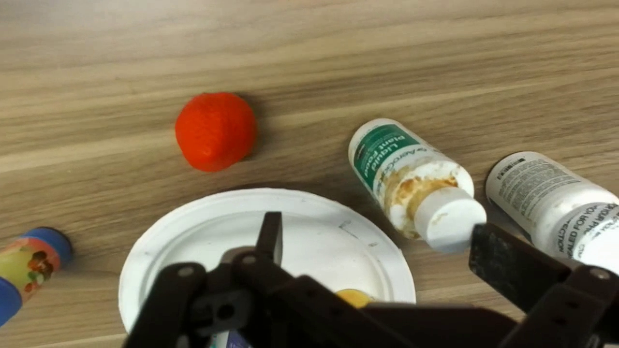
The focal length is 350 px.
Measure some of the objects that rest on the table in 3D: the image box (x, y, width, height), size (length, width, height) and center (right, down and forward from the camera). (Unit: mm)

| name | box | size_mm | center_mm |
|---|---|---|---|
| red clay ball | [175, 92, 82, 80] | [38, 38, 50] | [-50, -28, 201] |

